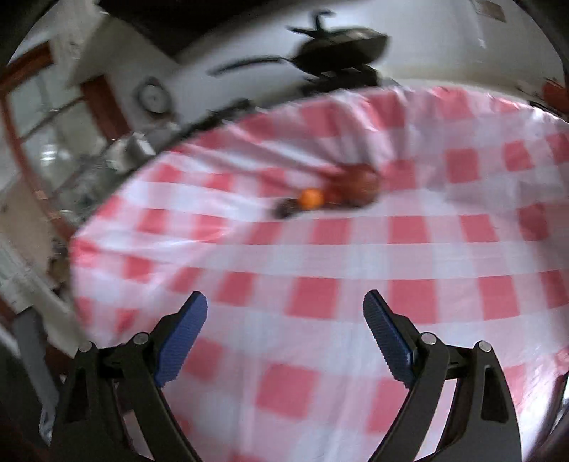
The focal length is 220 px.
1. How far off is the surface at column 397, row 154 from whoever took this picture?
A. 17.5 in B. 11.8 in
B.
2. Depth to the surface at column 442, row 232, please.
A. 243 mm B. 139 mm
A.
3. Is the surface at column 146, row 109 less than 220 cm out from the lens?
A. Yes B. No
A.
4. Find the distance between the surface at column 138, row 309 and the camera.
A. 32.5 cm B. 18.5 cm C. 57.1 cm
A.
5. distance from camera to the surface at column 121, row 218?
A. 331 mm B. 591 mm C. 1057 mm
A.
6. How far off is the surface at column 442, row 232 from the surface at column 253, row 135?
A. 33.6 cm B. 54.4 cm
A.
